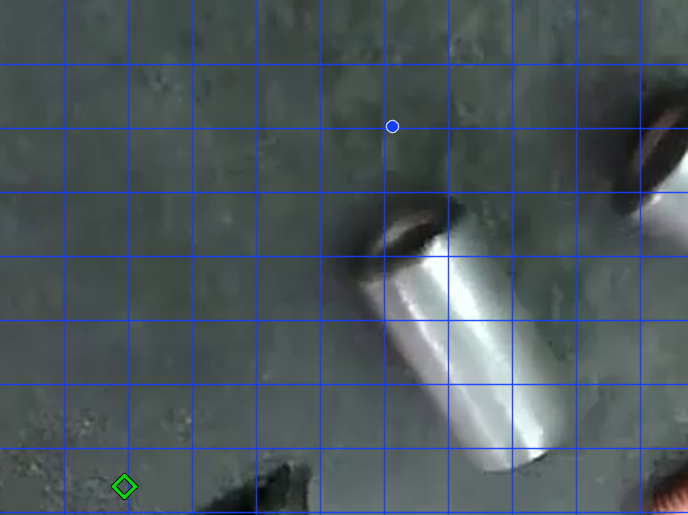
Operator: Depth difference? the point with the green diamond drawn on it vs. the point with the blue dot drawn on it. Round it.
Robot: 0.04 m behind.
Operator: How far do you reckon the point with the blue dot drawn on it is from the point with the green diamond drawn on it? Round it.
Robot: Somewhere around 0.09 m.
